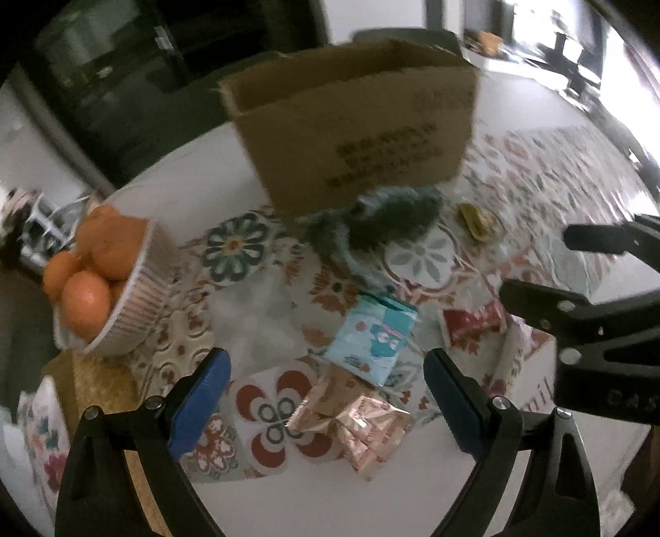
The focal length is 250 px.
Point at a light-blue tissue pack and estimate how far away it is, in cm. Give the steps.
Position in the image: (371, 335)
Endpoints: (352, 373), (393, 297)
Apparent size = √((393 - 352)² + (373 - 297)²) = 86 px
Real size ≈ 7.0 cm
Depth = focal length × real size / apparent size = 250 × 7.0 / 86 = 20.3 cm
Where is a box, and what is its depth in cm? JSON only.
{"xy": [355, 124], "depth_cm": 17.1}
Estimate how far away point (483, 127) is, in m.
0.323
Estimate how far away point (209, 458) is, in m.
0.193
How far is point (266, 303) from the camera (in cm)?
25.3
